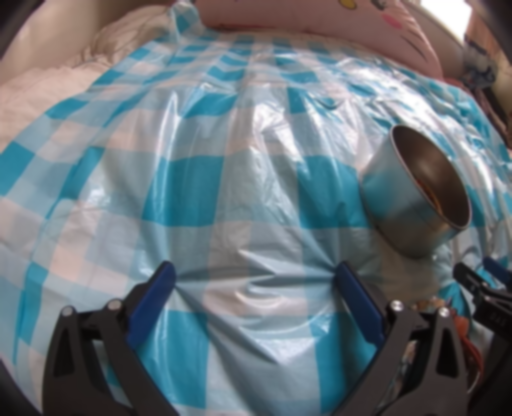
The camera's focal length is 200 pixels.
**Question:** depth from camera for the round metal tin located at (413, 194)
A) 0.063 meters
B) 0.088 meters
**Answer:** B)

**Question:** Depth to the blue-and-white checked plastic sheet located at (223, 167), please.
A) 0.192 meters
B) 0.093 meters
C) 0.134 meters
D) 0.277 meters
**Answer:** C)

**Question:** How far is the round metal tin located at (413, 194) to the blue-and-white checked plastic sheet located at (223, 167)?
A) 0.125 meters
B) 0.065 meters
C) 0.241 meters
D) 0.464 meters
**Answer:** A)

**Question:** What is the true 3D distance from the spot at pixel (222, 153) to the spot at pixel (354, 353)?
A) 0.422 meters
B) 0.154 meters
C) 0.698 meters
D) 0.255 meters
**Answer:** B)

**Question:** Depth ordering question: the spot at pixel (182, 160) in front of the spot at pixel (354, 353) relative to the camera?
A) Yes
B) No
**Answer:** B)

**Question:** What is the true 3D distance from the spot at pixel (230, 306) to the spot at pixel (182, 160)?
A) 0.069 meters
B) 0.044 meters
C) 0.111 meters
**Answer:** C)

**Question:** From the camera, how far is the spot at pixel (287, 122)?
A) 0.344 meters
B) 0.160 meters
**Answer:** B)

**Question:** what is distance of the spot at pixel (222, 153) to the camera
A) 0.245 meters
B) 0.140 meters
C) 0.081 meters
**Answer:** B)

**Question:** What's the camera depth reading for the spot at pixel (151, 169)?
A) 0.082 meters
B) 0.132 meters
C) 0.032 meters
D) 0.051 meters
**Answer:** B)

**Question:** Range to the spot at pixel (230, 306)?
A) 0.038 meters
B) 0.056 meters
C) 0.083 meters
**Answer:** C)

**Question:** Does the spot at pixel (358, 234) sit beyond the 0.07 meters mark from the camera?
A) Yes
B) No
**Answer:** A)

